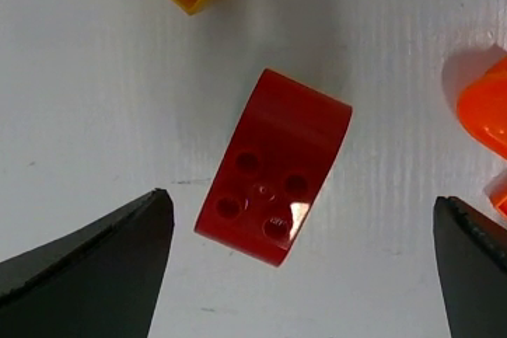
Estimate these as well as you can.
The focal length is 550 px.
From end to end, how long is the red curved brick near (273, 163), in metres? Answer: ~0.057 meters.
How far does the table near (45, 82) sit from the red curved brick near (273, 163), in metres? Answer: ~0.117 meters.
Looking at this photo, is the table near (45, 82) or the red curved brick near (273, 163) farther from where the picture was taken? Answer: The table.
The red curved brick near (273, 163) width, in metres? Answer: ~0.031 meters.
